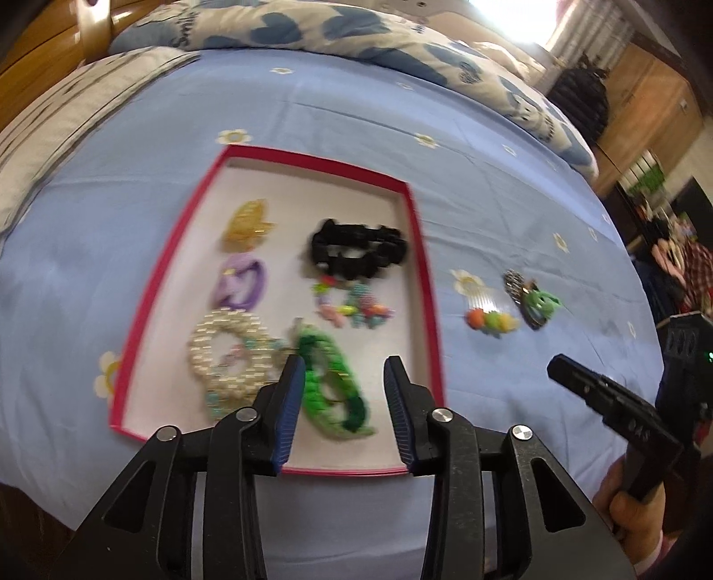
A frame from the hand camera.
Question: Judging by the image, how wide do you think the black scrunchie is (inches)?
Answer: 3.2 in

